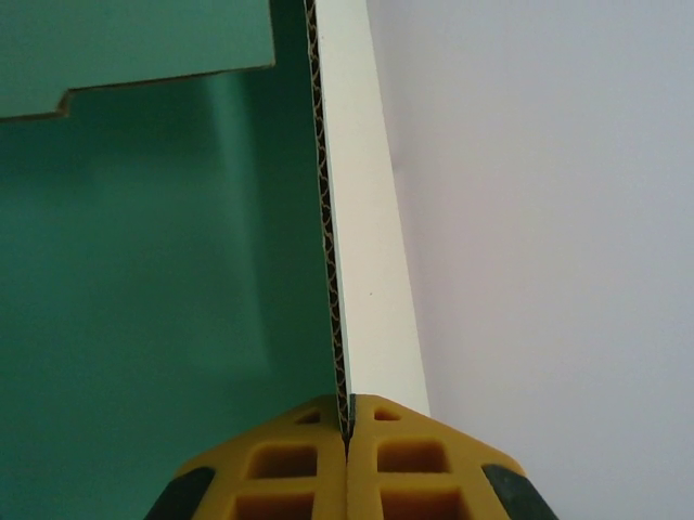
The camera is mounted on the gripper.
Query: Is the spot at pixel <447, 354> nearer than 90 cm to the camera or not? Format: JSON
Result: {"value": true}
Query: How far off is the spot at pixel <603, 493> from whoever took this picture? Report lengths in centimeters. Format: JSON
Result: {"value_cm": 50.9}
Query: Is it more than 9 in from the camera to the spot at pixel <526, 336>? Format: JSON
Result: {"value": true}
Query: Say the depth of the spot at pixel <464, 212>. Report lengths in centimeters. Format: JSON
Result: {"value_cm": 46.4}
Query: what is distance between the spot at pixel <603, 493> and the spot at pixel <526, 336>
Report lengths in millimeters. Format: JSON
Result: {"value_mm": 225}
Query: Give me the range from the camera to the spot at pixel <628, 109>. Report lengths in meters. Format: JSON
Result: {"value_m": 0.381}
